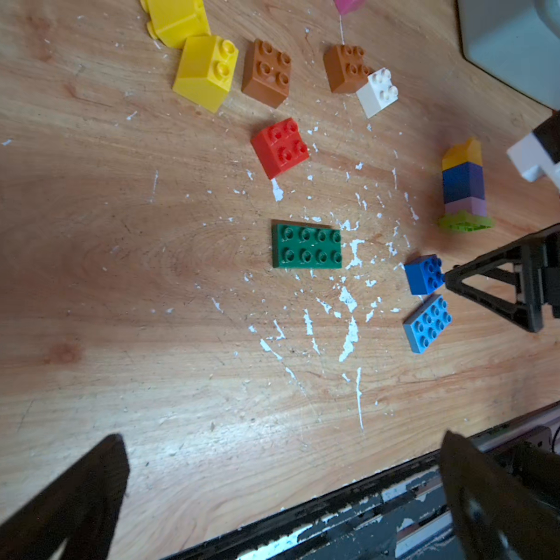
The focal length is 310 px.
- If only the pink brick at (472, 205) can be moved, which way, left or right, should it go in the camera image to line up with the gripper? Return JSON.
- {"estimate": "left"}
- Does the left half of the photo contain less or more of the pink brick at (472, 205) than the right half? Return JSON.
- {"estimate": "less"}
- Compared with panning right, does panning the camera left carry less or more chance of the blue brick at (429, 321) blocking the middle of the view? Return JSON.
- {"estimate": "less"}
